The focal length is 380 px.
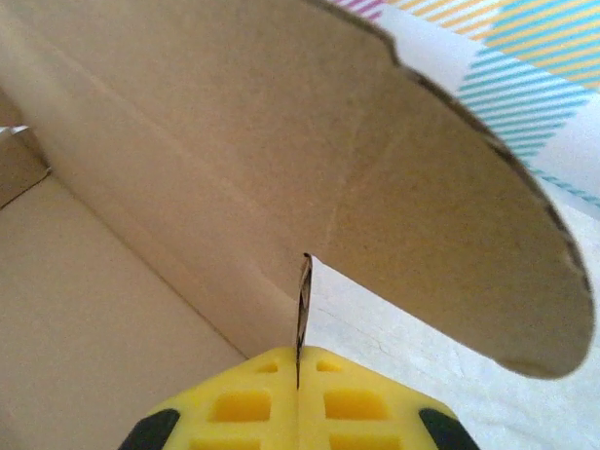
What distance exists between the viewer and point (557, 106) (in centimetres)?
30.3

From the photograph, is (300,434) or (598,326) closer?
(300,434)

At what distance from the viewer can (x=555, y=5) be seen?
25.4 cm

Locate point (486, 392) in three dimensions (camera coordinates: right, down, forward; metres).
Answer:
(0.129, 0.115, 0.265)

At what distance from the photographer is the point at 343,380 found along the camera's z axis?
0.241ft

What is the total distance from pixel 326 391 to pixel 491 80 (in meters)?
0.33

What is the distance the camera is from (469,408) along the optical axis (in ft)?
0.85

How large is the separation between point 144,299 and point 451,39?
317 mm

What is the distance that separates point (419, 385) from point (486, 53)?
10.14 inches

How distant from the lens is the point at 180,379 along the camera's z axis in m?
0.26

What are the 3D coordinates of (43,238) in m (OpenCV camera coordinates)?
(-0.207, 0.011, 0.301)

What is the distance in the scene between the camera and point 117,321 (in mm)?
276

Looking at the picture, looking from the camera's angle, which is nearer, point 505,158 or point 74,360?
point 505,158

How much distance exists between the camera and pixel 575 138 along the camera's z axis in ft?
1.03

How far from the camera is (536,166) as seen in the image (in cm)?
35.4

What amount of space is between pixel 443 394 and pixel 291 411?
0.24 metres

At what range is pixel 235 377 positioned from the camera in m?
0.07

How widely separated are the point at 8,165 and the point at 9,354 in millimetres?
143

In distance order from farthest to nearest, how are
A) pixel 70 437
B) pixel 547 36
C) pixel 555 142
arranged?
1. pixel 555 142
2. pixel 547 36
3. pixel 70 437

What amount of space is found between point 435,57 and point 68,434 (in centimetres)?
39.8

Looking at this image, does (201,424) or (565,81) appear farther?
(565,81)

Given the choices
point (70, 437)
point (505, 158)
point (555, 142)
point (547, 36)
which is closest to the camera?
point (505, 158)

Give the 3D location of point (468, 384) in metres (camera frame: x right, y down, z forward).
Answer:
(0.118, 0.111, 0.267)
